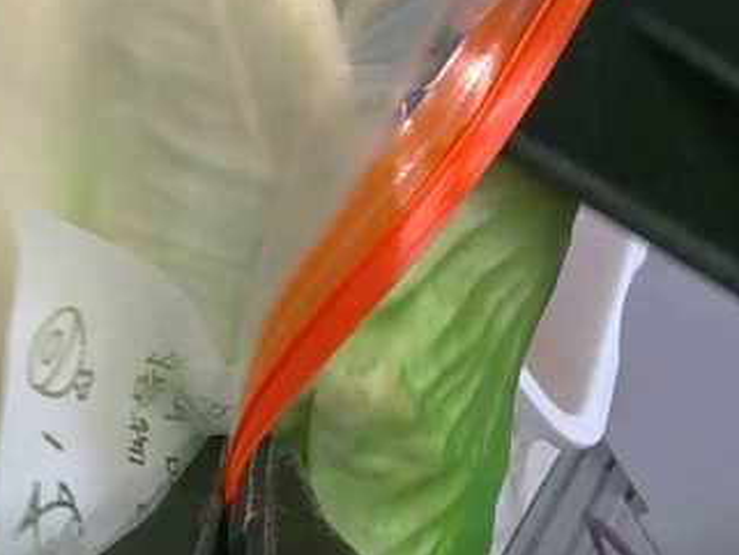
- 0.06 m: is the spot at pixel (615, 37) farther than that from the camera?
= yes
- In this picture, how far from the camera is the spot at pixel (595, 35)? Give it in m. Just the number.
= 0.140
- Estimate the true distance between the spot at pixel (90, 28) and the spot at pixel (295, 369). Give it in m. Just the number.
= 0.059
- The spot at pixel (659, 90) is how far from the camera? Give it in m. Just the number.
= 0.143
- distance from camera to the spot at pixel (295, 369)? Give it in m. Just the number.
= 0.129
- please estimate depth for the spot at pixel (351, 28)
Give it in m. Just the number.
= 0.142
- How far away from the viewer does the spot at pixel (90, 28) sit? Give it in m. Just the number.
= 0.143
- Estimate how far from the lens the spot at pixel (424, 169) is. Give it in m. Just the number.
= 0.129
